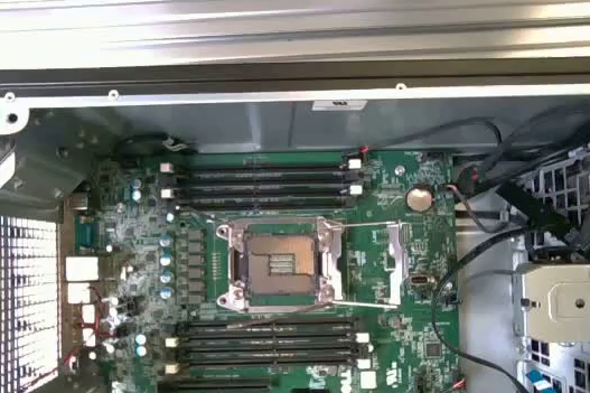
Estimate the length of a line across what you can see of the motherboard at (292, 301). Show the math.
Physical size ≈ 27.6 cm
Edge pixels: (85, 320), (431, 290)
Size in the image = sqrt((431 - 85)^2 + (320 - 290)^2) = 347 px
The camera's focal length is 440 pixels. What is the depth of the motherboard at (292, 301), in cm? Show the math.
Depth = focal length * physical size / size in the image = 440 * 27.6 / 347 = 35.0 cm
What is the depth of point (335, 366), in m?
0.354
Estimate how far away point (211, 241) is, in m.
0.359
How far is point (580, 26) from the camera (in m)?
0.370
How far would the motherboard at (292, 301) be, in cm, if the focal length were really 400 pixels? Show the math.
Depth = focal length * physical size / size in the image = 400 * 27.6 / 347 = 31.8 cm
